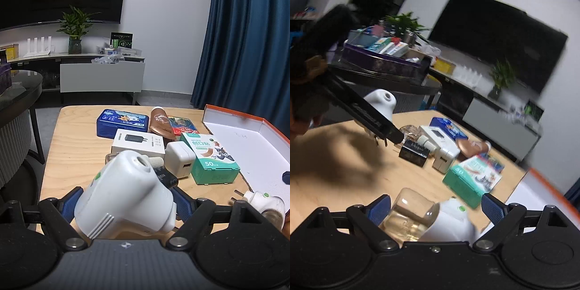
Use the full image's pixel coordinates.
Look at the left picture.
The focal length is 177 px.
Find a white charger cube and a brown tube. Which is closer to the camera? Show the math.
White charger cube: pixel (180, 159), depth ≈ 21.8 cm
Brown tube: pixel (161, 125), depth ≈ 30.4 cm
Comparison: 21.8 < 30.4
Answer: white charger cube
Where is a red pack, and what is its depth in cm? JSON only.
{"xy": [182, 125], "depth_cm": 34.7}
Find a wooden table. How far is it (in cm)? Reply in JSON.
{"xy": [76, 140], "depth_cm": 29.6}
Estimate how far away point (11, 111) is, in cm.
27.1
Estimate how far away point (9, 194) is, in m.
0.40
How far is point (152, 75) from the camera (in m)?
1.72
